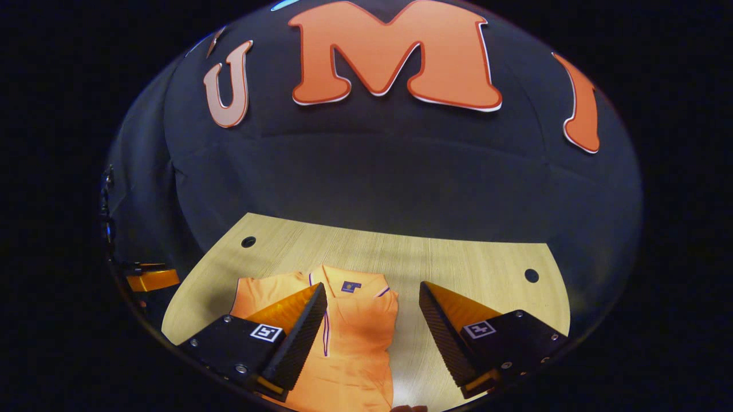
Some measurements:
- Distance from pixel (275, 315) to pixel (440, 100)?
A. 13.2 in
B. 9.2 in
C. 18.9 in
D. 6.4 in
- A
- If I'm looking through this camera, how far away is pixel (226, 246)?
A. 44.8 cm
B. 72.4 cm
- A
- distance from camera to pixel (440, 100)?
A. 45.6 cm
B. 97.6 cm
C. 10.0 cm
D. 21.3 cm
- D
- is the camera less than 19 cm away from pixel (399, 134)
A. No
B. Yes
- A
